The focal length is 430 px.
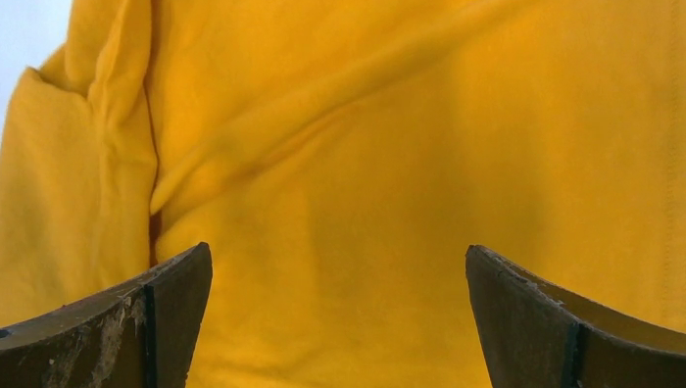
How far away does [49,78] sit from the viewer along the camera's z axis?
0.26 m

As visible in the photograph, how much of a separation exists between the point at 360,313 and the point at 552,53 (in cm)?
14.1

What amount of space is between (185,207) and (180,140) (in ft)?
0.12

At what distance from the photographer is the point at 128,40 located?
23.6 centimetres

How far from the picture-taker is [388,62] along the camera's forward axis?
192mm

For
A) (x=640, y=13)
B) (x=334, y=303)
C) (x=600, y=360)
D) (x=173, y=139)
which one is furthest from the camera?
(x=173, y=139)

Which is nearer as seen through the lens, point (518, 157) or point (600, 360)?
point (600, 360)

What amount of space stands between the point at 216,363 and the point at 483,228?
15.8cm

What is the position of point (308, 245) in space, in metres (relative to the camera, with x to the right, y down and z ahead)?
(-0.017, 0.025, 0.210)

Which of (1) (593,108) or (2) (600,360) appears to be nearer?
(2) (600,360)

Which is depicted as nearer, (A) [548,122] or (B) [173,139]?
(A) [548,122]

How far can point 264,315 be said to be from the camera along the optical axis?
0.22 m

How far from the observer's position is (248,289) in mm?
222

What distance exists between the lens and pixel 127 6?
0.23m

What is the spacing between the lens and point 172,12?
23.2 cm

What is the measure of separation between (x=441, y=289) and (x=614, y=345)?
0.12 m

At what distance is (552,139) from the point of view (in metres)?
0.17

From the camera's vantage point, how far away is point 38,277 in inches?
10.57

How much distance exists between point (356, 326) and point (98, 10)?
0.750 ft

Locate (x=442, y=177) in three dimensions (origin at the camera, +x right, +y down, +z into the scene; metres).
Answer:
(0.044, -0.007, 0.186)

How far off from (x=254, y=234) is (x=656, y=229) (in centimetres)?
17.7

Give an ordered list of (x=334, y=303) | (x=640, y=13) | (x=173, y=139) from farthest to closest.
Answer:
(x=173, y=139), (x=334, y=303), (x=640, y=13)

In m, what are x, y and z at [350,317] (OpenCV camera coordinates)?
(0.004, 0.060, 0.204)
